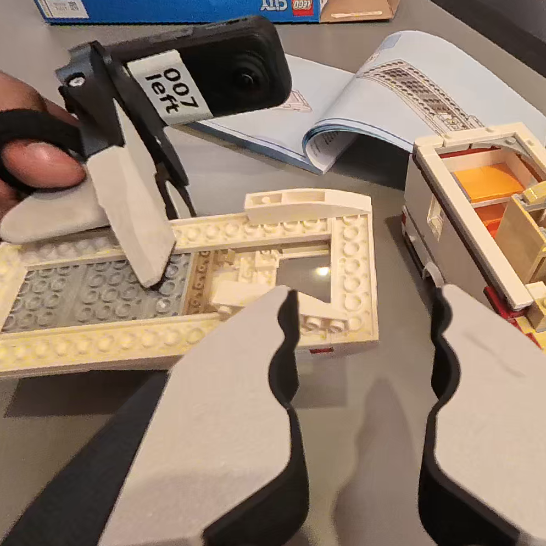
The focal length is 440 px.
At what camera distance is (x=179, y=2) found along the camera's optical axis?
477 mm

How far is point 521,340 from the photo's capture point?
91mm

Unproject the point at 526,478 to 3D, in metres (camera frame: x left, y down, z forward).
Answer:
(-0.040, 0.033, 0.060)

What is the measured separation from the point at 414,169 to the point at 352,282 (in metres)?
0.107

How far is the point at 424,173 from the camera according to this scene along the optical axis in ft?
0.710

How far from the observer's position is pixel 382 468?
0.185 metres

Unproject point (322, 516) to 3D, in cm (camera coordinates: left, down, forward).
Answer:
(-2.3, 10.4, 17.7)

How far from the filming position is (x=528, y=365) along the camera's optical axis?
0.083 metres

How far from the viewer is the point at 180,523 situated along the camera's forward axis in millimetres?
65

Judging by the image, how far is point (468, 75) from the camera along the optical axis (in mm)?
320

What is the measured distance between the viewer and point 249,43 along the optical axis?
25.6cm

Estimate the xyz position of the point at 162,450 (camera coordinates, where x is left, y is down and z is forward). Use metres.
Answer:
(0.017, 0.031, 0.079)

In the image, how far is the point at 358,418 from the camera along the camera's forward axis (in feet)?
0.662
